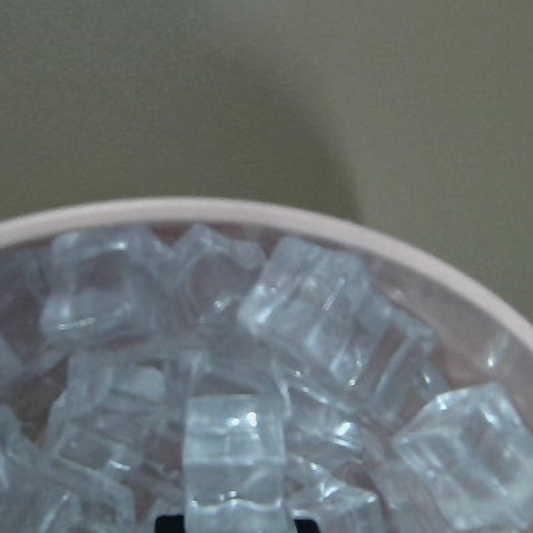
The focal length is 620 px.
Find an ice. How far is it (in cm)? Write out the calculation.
Location: (470, 436)
Endpoints: (435, 497), (526, 428)
Size in pixels = √((526 − 435)² + (497 − 428)²) = 114 px
Actual size ≈ 2.8 cm
Distance from the camera = focal length × actual size ÷ size in pixels = 620 × 2.8 ÷ 114 = 15.2 cm
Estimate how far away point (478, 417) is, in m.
0.154
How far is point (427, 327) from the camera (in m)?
0.168
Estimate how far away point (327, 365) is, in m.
0.157
